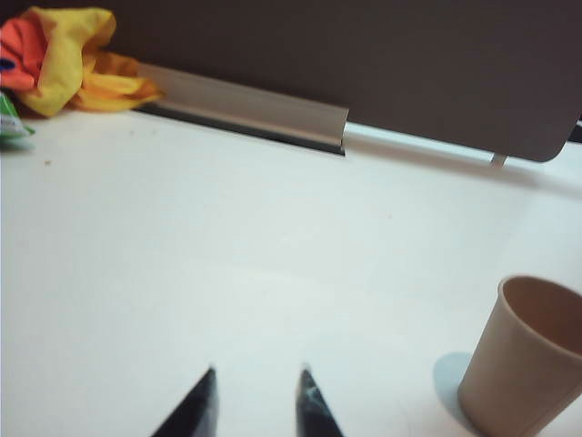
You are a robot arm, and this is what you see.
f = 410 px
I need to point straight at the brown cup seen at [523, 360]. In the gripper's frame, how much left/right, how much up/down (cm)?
Move 13.6 cm to the right and 10.5 cm down.

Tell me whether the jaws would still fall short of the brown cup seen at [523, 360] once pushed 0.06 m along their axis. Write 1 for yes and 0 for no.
1

